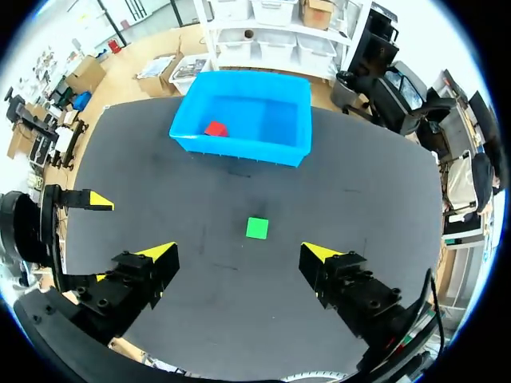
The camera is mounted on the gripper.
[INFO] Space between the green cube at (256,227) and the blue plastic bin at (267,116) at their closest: 9.2 centimetres
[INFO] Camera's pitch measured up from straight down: 13°
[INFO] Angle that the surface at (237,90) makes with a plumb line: 6°
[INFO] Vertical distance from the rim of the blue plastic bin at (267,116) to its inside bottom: 7.0 centimetres
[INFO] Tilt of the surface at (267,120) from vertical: 89°
